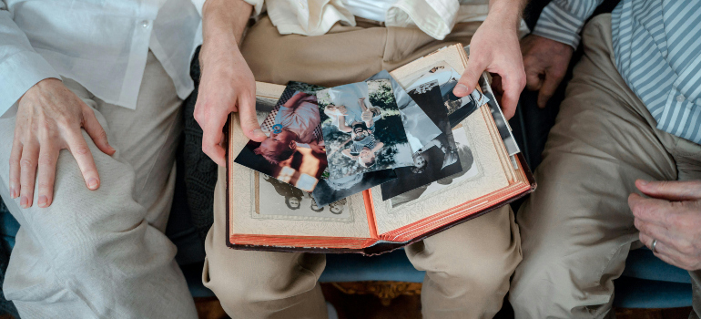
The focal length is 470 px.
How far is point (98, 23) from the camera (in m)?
0.88
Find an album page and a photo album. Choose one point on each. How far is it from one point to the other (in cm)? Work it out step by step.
Album page: pixel (284, 204), depth ≈ 62.6 cm
Photo album: pixel (370, 162), depth ≈ 63.1 cm
Difference in the image plane ≈ 12.8 cm
Depth difference = 63.1 - 62.6 = 0.5 cm
Straight-line distance = √(difference in the image plane² + depth difference²) = √(12.8² + 0.5²) = 12.8 cm
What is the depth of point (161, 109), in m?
0.92
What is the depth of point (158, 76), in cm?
93.1
